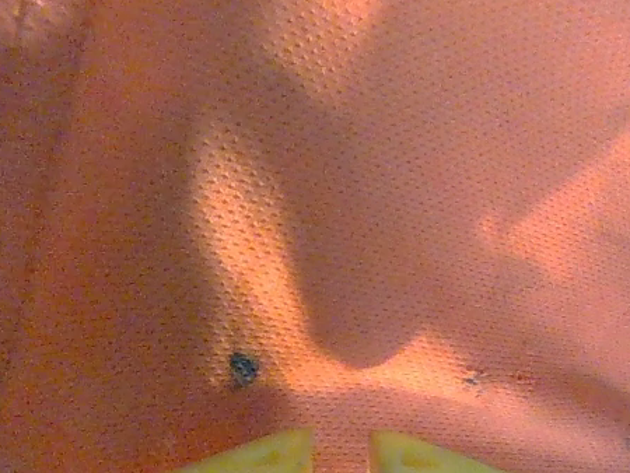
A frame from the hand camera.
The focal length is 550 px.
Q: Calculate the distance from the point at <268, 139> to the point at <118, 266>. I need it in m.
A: 0.030 m
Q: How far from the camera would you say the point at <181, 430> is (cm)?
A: 9.5 cm
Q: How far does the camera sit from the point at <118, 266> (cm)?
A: 8.4 cm
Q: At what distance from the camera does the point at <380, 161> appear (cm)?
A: 9.4 cm
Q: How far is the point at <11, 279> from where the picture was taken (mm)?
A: 78 mm
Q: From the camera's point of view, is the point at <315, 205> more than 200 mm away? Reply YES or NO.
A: NO
